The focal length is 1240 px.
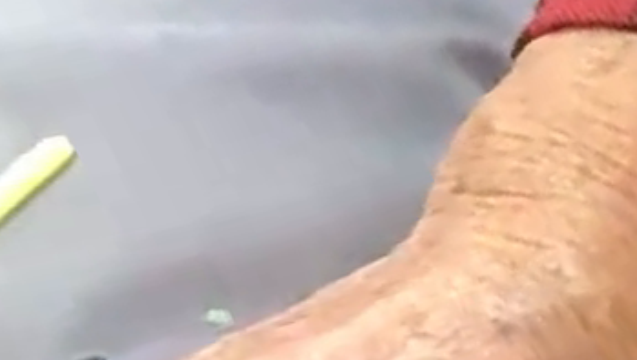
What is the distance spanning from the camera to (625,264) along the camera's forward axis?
0.198m

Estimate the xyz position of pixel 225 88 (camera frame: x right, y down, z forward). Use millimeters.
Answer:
(-27, -27, 374)

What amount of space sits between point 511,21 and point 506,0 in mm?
12

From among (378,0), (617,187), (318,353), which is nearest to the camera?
(318,353)

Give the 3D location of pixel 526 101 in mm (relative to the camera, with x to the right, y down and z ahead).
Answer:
(38, -14, 225)

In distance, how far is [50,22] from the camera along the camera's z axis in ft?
1.356

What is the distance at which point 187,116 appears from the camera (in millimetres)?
370

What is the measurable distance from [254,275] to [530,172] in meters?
0.121

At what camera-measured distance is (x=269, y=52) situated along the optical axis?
38.4cm

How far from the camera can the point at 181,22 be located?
40.6 cm

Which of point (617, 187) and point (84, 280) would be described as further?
point (84, 280)

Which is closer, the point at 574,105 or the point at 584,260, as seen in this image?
the point at 584,260

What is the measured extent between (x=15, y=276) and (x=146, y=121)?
0.215 feet

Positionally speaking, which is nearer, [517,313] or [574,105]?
[517,313]

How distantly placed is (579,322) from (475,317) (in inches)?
0.64

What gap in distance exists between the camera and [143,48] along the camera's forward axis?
394 millimetres

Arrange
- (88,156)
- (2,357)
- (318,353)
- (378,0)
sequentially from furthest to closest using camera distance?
(378,0), (88,156), (2,357), (318,353)

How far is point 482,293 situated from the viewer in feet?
0.631

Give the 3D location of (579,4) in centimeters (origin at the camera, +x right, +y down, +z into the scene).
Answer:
(5.0, -3.3, 23.3)

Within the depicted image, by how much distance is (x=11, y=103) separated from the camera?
381 mm

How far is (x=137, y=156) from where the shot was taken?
1.190 feet

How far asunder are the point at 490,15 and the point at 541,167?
180 millimetres

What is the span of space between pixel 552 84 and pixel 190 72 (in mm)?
178
